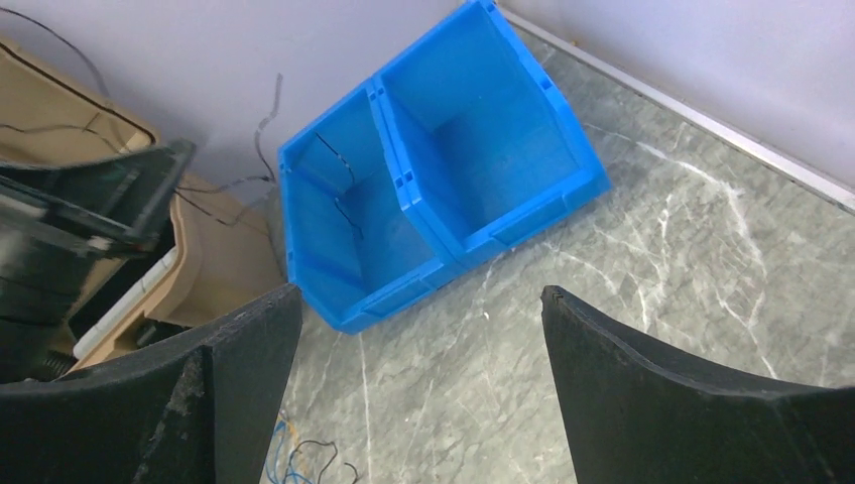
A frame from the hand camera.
Question: Give a pixel on the blue two-compartment plastic bin, and its distance along the optical axis in cm.
Answer: (525, 217), 39.2 cm

